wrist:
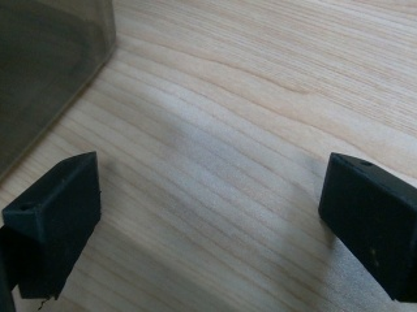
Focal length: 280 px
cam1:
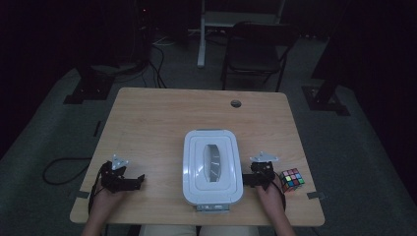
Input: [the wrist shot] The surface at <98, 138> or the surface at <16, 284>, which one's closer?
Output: The surface at <16, 284>.
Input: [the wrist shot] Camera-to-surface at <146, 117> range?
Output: ~11.9 centimetres.
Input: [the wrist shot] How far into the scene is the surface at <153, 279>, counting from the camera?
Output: ~9.0 centimetres.
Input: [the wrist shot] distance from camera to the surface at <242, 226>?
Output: ~10.1 centimetres.
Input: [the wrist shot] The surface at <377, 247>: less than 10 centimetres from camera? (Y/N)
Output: Y.
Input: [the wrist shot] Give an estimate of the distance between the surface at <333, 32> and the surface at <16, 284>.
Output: ~17.0 centimetres.
